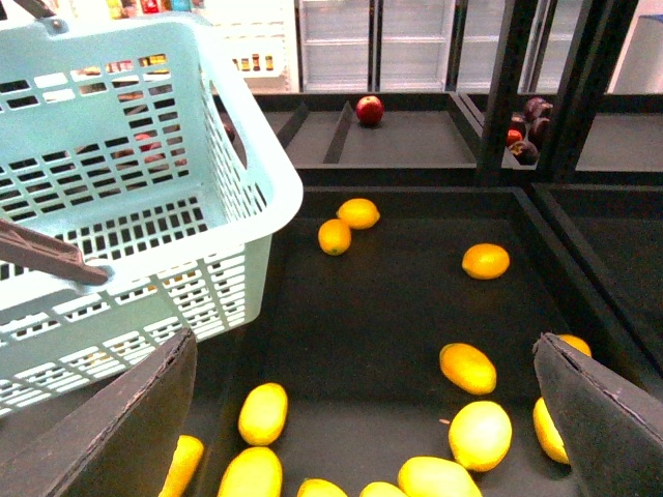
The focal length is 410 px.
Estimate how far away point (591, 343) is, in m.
0.613
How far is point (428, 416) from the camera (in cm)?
55.1
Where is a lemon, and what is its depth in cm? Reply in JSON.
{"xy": [482, 436], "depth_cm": 46.6}
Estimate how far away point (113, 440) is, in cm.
6.8
